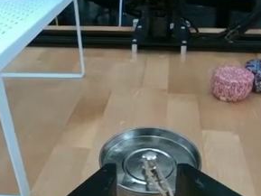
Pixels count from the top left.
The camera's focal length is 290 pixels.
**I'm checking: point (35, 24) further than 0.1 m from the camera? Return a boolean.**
True

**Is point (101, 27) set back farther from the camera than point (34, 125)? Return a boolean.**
True

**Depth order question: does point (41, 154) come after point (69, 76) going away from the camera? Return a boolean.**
False

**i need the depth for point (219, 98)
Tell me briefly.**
Approximately 0.478 m.

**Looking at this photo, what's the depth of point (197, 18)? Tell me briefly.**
About 1.080 m from the camera.

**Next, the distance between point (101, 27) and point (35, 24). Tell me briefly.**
~0.536 m

